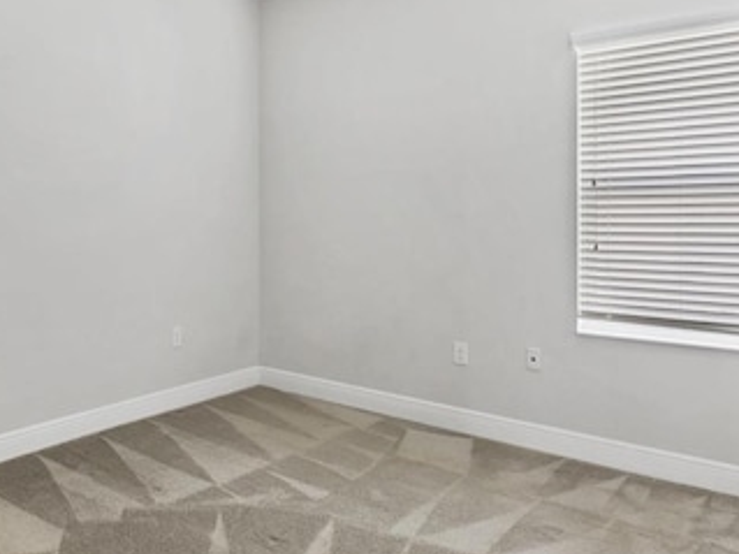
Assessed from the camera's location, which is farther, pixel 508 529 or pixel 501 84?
pixel 501 84

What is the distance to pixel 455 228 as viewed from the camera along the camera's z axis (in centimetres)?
391

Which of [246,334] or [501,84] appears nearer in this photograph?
[501,84]

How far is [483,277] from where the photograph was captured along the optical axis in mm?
3866

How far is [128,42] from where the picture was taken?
354 cm

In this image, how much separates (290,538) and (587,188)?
7.15ft

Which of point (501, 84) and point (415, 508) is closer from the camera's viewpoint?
point (415, 508)

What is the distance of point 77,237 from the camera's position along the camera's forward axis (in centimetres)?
333

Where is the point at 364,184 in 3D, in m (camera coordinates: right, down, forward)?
(-0.05, -0.57, 4.19)

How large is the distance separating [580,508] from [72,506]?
2067mm

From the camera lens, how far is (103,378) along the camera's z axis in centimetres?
353

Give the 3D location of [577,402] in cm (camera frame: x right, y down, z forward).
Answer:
(97, 59, 366)

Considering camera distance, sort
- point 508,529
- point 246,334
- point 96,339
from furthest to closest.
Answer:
point 246,334 → point 96,339 → point 508,529

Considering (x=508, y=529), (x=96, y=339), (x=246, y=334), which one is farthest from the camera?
(x=246, y=334)

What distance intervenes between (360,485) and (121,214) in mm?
1870

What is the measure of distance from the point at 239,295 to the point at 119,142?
138 cm

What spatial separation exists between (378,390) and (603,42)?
2208 mm

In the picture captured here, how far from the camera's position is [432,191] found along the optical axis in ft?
13.0

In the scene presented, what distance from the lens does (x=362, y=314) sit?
4.25m

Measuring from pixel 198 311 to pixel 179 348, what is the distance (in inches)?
10.5

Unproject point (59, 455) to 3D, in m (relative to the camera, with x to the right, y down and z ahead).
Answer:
(-1.51, 0.87, 3.13)

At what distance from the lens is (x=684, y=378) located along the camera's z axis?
3.42 meters

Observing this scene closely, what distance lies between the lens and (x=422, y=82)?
3944 millimetres
